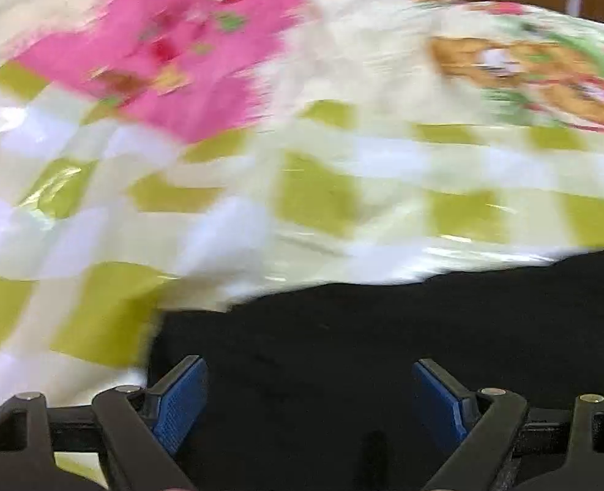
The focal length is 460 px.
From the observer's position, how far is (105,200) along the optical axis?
27.1 centimetres

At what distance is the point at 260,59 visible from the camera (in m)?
0.520

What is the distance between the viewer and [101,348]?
0.650 ft

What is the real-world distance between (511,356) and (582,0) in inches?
108.27

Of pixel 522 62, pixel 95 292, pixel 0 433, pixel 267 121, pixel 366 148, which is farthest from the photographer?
pixel 522 62

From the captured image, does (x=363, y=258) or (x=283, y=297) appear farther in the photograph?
(x=363, y=258)

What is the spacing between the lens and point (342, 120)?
356 mm

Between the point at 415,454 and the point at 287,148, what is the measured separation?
0.686 feet

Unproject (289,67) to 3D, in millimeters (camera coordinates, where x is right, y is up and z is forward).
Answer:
(-14, 203, 495)

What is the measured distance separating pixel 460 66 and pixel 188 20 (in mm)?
402

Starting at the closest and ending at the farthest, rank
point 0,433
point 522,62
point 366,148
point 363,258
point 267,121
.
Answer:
1. point 0,433
2. point 363,258
3. point 366,148
4. point 267,121
5. point 522,62

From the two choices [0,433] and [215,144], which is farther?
[215,144]

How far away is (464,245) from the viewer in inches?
11.03

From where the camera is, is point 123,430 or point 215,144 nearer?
point 123,430

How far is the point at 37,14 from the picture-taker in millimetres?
427

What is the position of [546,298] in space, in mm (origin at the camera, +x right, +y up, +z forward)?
(130, -28, 217)

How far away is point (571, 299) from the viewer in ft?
0.705

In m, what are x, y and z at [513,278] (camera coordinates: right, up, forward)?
(0.116, -0.017, 0.232)

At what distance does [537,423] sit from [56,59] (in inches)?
19.90

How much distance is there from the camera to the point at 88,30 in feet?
1.523

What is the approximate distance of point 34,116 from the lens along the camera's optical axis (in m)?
0.336

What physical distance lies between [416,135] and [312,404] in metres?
0.253

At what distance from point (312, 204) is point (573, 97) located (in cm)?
39.5
